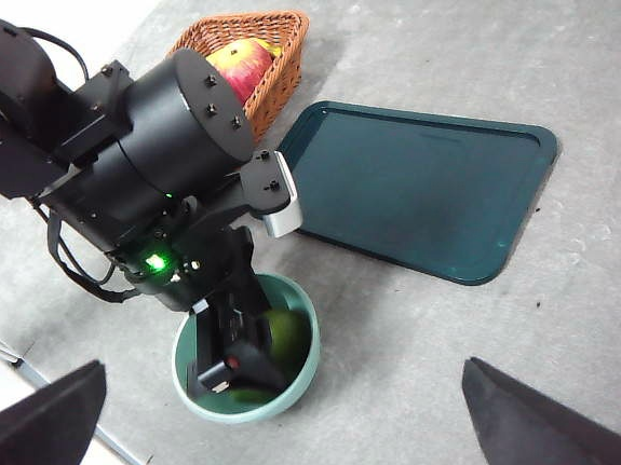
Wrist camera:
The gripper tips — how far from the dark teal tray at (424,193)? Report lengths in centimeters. Roughly 35 cm.
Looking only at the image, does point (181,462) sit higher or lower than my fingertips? Lower.
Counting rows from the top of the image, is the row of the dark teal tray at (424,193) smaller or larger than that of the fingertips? Smaller.
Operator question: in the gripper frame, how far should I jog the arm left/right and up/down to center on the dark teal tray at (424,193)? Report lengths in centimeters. Right 13 cm; down 3 cm.
